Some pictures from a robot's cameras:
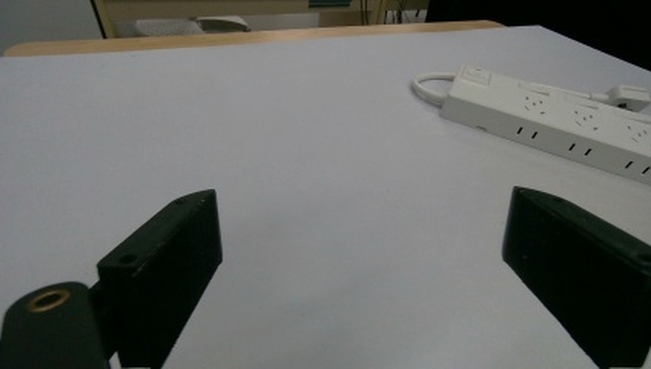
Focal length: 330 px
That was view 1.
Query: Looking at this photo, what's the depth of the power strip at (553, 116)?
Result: Roughly 298 mm.
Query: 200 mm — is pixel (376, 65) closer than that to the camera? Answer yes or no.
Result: No.
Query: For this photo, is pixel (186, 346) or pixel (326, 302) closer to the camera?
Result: Pixel (186, 346) is the nearer one.
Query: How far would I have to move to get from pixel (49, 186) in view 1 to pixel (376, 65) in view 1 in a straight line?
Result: It's about 335 mm.
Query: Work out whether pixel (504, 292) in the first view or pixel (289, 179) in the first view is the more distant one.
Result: I'd go with pixel (289, 179) in the first view.
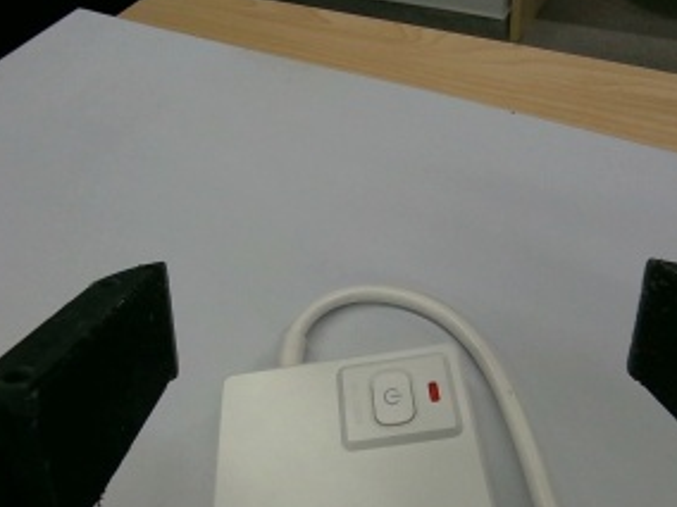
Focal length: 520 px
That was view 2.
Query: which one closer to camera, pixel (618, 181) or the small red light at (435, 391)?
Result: That's the small red light at (435, 391).
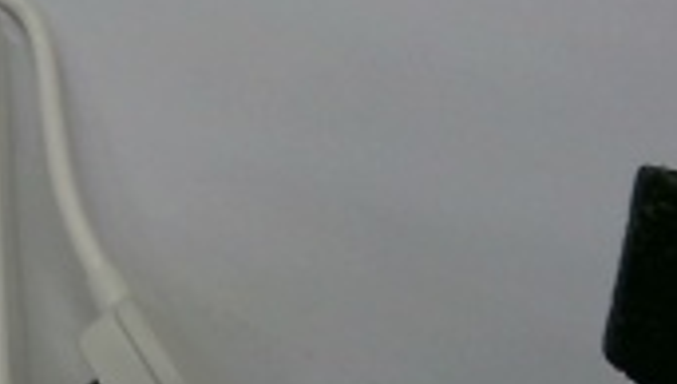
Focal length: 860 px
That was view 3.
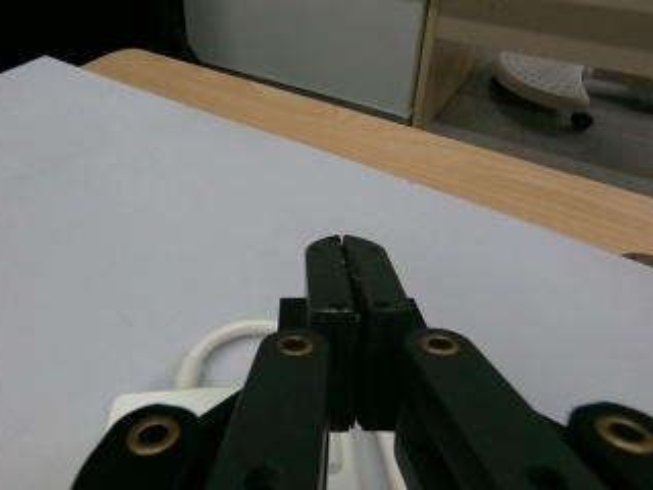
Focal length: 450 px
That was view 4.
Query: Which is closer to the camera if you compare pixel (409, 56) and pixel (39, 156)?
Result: It looks like pixel (39, 156) is nearer.
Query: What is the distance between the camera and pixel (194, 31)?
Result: I'd estimate 1586 mm.
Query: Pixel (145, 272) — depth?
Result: Looks like 233 mm.
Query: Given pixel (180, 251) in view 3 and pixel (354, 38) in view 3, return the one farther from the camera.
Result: Pixel (354, 38) in view 3 is further.
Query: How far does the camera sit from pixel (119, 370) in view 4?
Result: That's 192 mm.
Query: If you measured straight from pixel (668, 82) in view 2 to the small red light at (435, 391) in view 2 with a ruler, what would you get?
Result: 276 mm or so.
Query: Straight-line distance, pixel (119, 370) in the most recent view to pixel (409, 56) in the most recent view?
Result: I'd say 1313 mm.
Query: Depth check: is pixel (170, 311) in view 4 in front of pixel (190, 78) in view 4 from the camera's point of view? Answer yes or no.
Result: Yes.
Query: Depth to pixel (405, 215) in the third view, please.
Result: Around 255 mm.
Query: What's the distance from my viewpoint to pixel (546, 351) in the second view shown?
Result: Roughly 200 mm.
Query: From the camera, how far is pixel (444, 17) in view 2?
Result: Estimated at 1389 mm.
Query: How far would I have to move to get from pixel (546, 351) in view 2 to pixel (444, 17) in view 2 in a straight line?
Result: Approximately 1386 mm.
